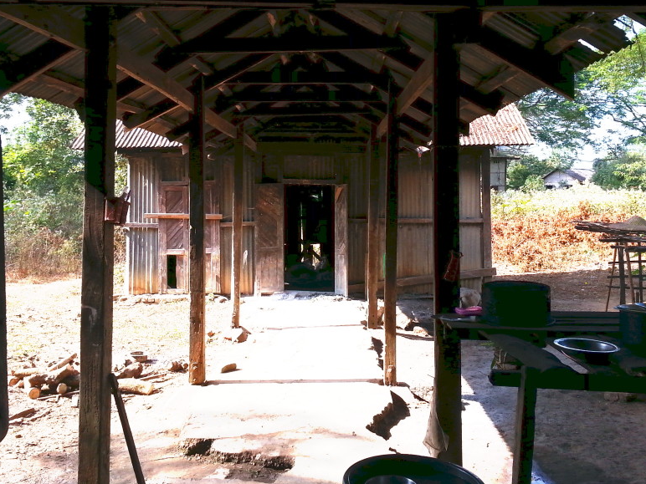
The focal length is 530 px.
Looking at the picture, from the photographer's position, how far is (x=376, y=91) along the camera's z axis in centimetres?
740

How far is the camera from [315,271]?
49.4ft

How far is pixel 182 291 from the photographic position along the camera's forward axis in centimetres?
1250

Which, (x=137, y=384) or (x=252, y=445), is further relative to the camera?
(x=137, y=384)

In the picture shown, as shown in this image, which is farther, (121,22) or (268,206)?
(268,206)

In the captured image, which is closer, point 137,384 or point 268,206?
point 137,384

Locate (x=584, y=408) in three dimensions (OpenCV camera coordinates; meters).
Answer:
(3.12, 1.98, 6.39)

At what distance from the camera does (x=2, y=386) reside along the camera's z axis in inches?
82.1

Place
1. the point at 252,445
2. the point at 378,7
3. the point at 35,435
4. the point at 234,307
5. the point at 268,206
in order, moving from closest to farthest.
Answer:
the point at 378,7
the point at 252,445
the point at 35,435
the point at 234,307
the point at 268,206

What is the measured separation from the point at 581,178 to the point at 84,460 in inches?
1760

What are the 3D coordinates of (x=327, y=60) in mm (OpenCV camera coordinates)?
(59, -2347, 6653)

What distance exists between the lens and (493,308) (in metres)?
3.10

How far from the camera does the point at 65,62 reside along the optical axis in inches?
170

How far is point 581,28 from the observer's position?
11.0 feet

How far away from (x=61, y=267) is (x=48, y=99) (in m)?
13.4

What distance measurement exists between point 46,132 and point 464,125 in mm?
20916

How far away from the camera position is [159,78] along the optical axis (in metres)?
4.96

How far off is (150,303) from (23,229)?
8.70m

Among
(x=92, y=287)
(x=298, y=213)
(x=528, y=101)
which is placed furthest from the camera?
(x=528, y=101)

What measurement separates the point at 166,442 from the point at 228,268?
7714 millimetres

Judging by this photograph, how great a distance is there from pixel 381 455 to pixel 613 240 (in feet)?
24.1

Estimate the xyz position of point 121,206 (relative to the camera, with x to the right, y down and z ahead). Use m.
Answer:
(-1.26, -0.22, 3.28)

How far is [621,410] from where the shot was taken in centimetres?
638
